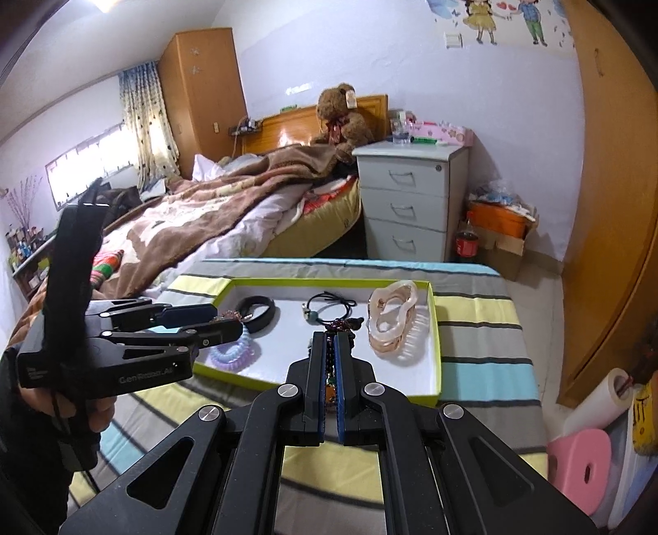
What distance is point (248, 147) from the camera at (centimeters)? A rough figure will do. 198cm
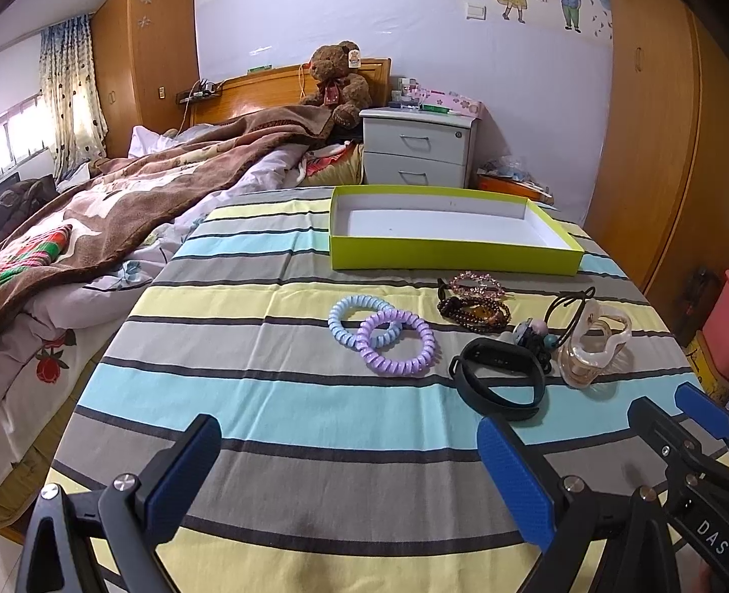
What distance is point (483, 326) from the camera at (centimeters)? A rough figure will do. 23cm
